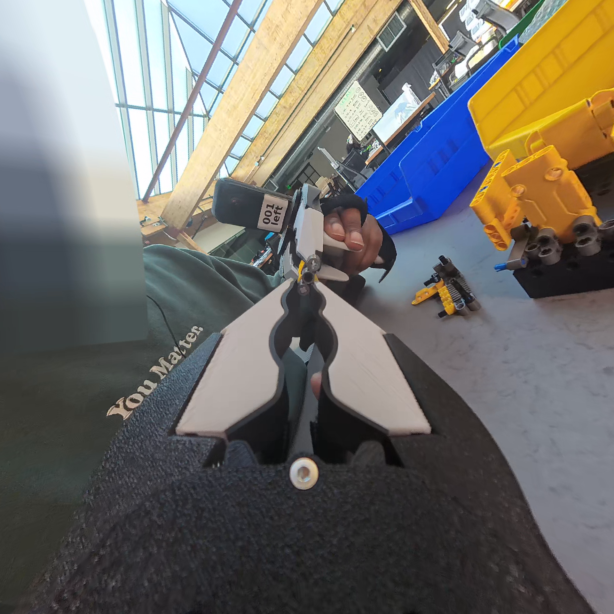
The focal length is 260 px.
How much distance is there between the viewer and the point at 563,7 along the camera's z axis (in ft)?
0.85

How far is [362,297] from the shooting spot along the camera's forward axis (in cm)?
39.8

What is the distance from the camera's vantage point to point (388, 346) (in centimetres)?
8.9

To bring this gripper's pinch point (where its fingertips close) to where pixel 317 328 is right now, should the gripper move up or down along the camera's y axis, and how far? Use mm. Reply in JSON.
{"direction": "down", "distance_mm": 24}

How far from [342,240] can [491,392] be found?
0.480 feet

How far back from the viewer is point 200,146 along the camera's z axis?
492.7 cm

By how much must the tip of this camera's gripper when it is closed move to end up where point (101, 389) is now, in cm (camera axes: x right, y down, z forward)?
(-17.1, 8.4, 6.2)

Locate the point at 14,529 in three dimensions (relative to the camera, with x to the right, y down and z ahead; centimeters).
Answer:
(-17.5, 13.3, 15.4)

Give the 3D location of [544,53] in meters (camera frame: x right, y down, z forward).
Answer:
(0.248, -0.265, 0.269)

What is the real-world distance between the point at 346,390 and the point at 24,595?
0.23 meters

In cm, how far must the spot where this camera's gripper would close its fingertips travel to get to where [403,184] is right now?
53.5

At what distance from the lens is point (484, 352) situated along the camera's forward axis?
17.2 centimetres

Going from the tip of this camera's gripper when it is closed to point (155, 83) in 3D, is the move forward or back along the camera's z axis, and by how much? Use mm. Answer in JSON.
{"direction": "forward", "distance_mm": 4679}

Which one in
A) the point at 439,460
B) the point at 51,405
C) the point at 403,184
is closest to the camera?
the point at 439,460

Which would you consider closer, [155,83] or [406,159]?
[406,159]

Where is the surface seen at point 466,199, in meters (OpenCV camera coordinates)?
(0.223, -0.150, 0.361)

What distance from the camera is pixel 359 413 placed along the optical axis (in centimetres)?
6.7

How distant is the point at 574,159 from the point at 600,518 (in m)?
0.21

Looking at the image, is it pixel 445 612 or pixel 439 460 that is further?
pixel 439 460

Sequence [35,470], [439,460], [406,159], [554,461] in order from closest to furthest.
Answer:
[439,460] → [554,461] → [35,470] → [406,159]

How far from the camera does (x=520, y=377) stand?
14.4 cm

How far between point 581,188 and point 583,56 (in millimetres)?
282

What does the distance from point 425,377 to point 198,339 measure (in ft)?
0.89

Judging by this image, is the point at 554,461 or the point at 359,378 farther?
the point at 554,461

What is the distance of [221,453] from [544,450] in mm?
140

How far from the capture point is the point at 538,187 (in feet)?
0.46

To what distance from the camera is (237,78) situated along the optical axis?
14.045 feet
